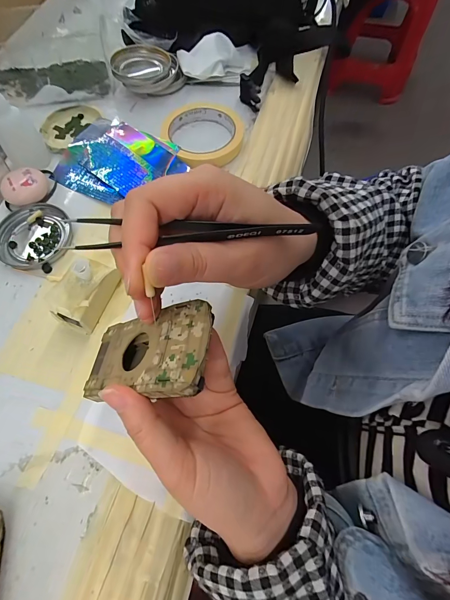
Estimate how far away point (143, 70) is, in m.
0.407
